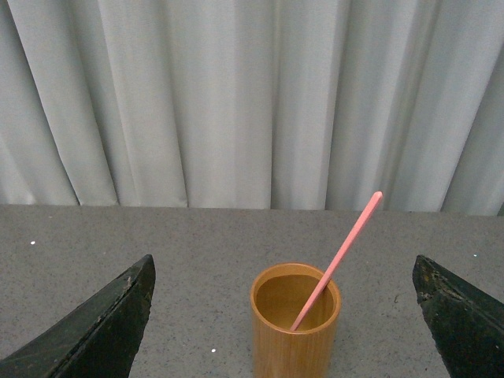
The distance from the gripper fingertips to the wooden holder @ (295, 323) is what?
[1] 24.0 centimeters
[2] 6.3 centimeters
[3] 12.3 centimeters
[1]
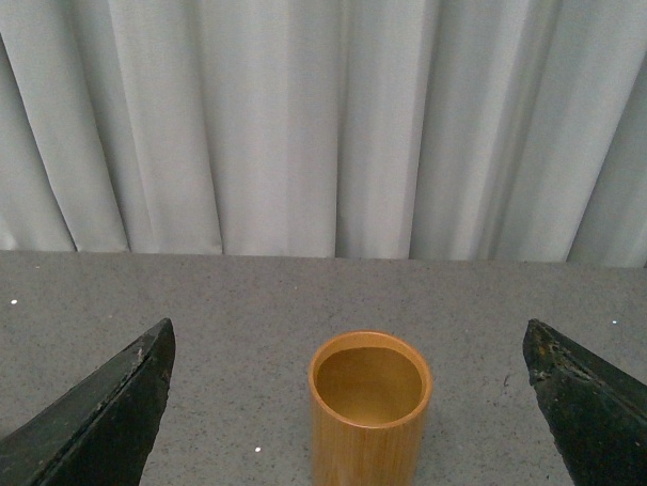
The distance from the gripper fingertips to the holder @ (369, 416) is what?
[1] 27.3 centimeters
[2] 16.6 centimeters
[1]
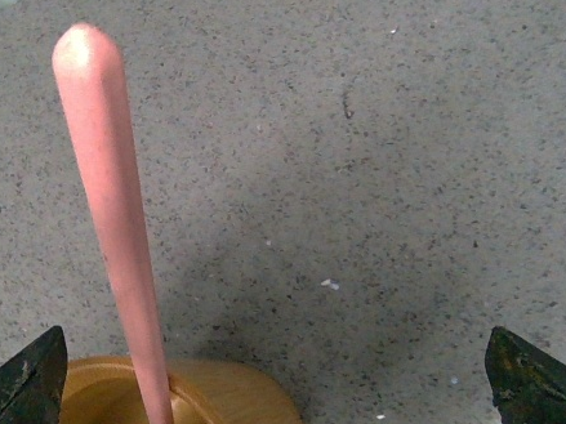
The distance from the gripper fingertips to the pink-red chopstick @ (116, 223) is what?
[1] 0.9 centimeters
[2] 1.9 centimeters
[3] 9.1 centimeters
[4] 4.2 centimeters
[4]
